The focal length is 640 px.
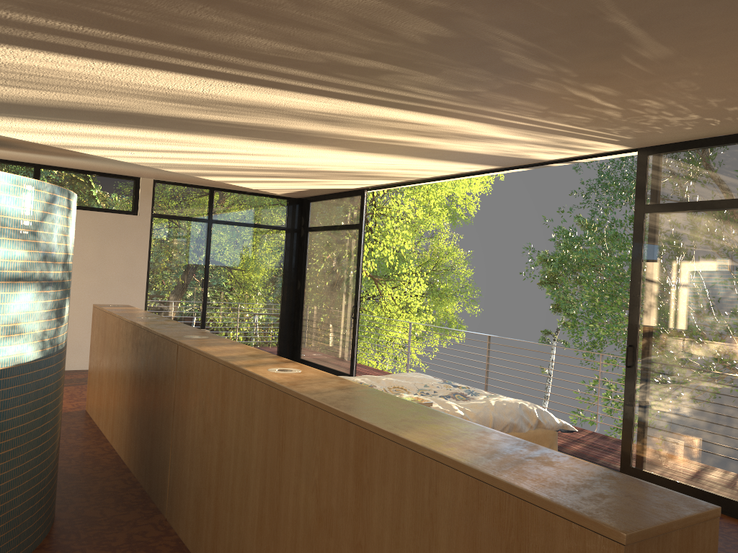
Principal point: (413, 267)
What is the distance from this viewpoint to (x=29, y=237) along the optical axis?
2.80 metres

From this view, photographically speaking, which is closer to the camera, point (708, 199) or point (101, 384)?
point (708, 199)

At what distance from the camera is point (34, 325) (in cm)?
288

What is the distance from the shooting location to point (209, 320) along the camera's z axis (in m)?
8.90

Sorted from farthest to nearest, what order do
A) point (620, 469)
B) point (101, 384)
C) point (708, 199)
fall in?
point (101, 384) > point (620, 469) > point (708, 199)

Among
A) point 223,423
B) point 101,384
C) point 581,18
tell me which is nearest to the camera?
point 581,18

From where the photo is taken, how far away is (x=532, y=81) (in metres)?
2.08

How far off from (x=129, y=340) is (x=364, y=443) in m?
3.25

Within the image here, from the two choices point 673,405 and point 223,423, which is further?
point 673,405

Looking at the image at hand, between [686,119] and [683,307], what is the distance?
5.29 ft

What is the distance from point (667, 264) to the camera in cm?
455

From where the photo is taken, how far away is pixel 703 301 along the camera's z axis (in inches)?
170

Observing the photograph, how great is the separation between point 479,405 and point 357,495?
2.36 m

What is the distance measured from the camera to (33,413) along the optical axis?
2.92 m

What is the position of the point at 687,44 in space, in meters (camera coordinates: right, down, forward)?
(0.74, -0.60, 1.72)

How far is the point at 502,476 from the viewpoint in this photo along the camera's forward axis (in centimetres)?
140

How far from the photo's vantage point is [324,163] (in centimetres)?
446

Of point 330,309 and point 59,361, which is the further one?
point 330,309

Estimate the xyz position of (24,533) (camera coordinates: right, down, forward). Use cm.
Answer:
(-177, 122, 290)

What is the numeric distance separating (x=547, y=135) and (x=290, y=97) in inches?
76.2

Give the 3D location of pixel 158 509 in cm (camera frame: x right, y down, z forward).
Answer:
(-144, 137, 360)

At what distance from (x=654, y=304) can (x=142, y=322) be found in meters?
3.63

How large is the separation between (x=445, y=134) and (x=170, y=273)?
251 inches
